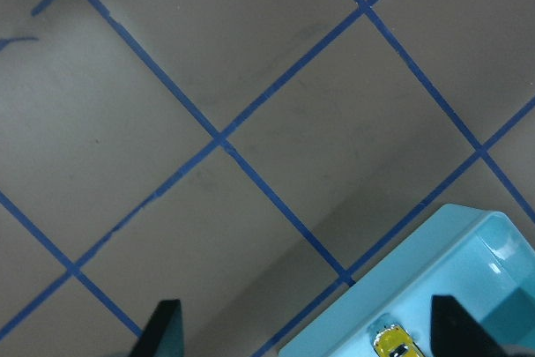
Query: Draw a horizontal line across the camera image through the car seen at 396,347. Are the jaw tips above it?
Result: yes
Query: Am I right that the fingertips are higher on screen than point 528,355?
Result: yes
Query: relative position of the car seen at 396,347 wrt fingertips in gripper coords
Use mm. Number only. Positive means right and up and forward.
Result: 140, -210, 330
